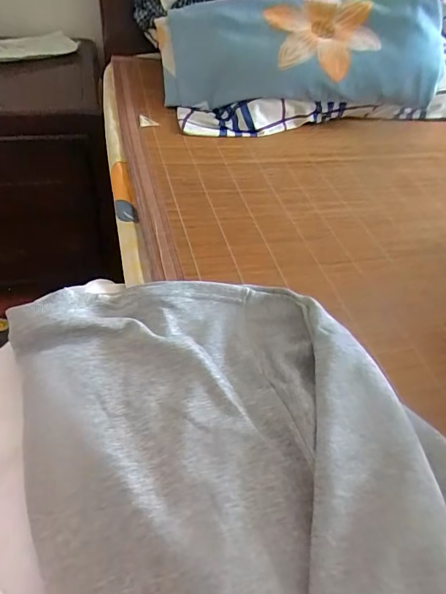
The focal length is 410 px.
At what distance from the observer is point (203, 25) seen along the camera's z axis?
69.5 cm

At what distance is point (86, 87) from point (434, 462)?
966 millimetres

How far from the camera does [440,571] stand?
25.0 cm

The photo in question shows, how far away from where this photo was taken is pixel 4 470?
1.143 feet

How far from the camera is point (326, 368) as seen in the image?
351 mm

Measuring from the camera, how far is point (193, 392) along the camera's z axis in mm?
352

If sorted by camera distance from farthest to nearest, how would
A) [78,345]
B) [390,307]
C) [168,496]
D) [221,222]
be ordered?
[221,222] → [390,307] → [78,345] → [168,496]

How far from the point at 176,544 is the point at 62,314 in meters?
0.231

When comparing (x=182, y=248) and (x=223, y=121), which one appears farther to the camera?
(x=223, y=121)

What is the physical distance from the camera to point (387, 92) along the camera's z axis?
70.8 cm

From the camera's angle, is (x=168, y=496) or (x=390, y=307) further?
(x=390, y=307)

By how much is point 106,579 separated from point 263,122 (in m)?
0.690

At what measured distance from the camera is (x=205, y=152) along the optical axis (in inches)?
26.09

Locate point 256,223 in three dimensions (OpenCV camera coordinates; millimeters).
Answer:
(45, -99, 550)

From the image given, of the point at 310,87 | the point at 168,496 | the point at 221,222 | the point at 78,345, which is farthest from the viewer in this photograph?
the point at 310,87

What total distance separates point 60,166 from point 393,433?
76.2 cm

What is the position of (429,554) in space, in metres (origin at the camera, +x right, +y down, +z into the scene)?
(0.129, 0.161, 0.256)

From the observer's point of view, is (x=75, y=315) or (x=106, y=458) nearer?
(x=106, y=458)

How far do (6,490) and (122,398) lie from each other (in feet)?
0.381

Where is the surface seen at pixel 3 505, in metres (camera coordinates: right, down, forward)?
(-0.176, 0.167, 0.324)

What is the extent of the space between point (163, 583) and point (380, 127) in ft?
2.641

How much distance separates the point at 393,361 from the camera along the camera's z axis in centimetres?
41.6

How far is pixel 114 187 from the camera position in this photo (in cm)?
58.2
